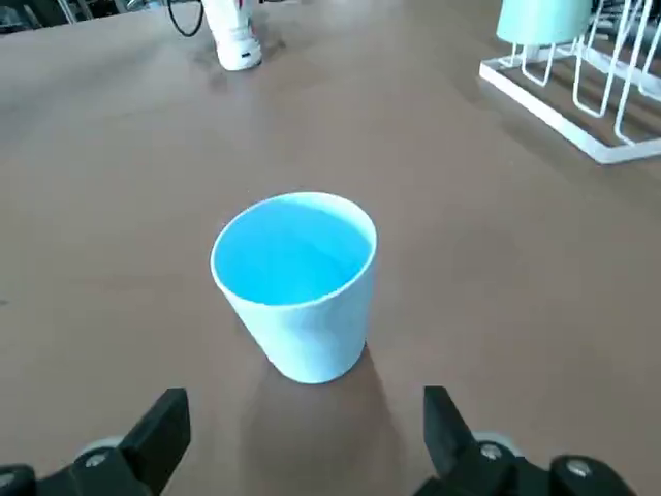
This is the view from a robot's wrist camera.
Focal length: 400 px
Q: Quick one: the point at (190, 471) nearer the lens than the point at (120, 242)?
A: Yes.
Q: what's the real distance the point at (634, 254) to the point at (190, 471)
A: 299 mm.
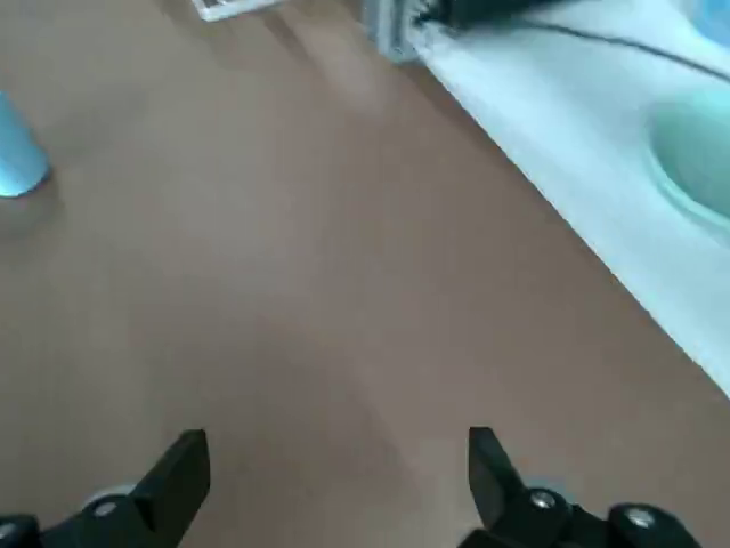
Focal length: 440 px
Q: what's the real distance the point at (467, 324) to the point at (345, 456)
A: 141 mm.
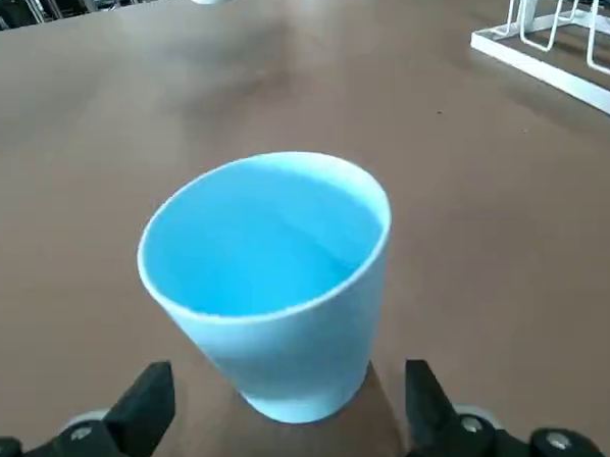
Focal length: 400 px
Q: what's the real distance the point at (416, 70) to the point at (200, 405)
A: 377 mm.
